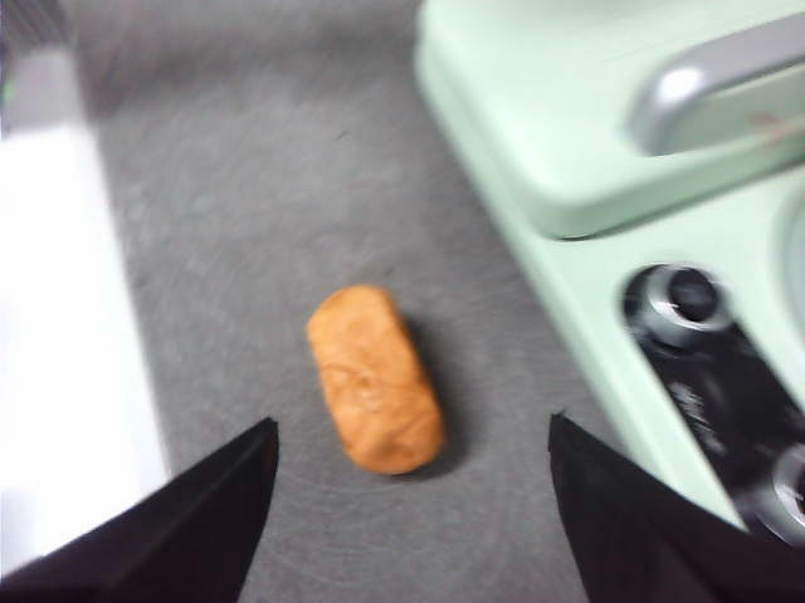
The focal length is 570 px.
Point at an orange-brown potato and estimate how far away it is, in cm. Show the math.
Location: (379, 392)
Edges: (338, 290), (408, 471)
Apparent span = √((408 - 338)² + (471 - 290)²) = 194 px
Real span ≈ 9.2 cm
Distance = focal length · real span / apparent span = 570 · 9.2 / 194 = 27.0 cm
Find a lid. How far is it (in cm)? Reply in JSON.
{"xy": [624, 109], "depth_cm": 26.8}
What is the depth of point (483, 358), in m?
0.31
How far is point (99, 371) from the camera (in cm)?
31.0
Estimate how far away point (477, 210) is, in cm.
35.2
